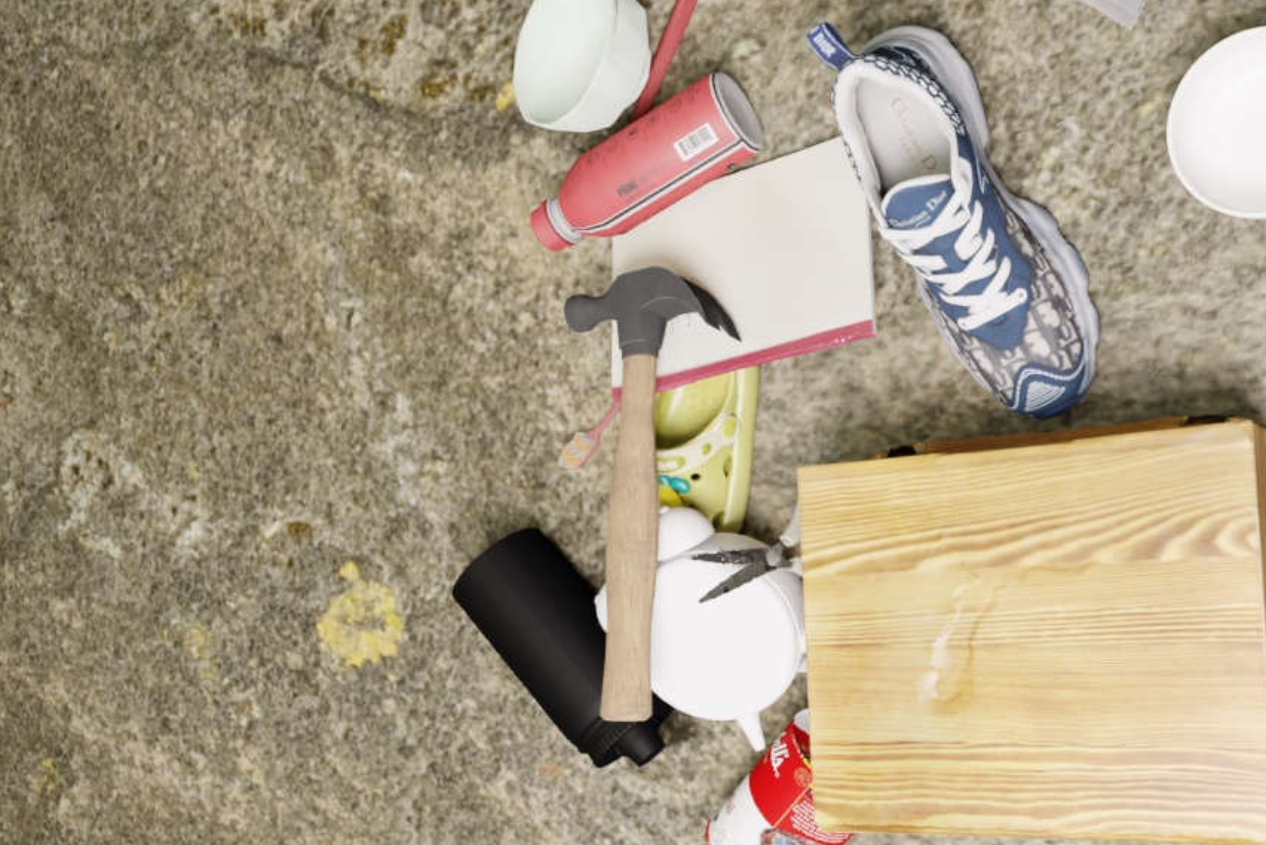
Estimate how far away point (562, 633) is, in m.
1.01
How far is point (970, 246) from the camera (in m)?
0.78
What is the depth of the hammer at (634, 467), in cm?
91.5
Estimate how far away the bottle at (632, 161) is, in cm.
96.2
